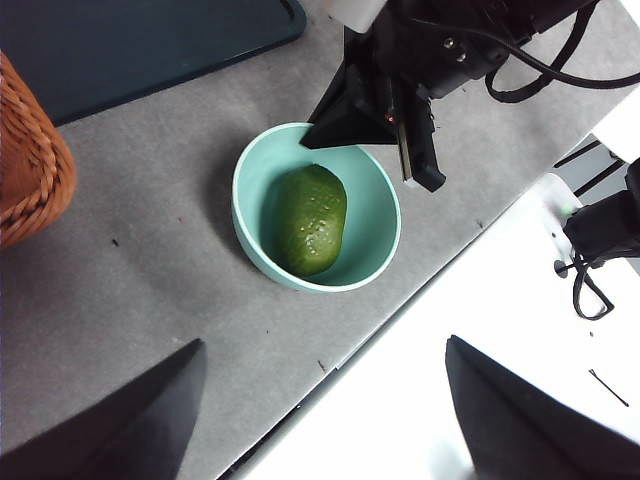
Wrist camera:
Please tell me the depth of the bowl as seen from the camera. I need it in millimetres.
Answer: 341mm.
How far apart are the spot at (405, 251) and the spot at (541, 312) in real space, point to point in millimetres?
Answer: 158mm.
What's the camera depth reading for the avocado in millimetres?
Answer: 301mm.
